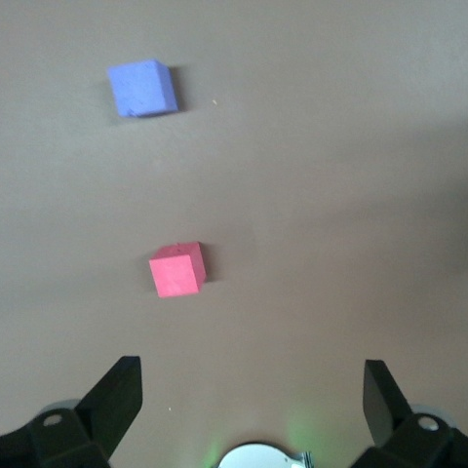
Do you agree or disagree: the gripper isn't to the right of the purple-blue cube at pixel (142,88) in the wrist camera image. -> Disagree
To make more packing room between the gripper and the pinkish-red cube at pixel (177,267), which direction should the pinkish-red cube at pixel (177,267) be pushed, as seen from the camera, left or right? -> Left
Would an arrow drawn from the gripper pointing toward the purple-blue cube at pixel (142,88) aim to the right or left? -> Left
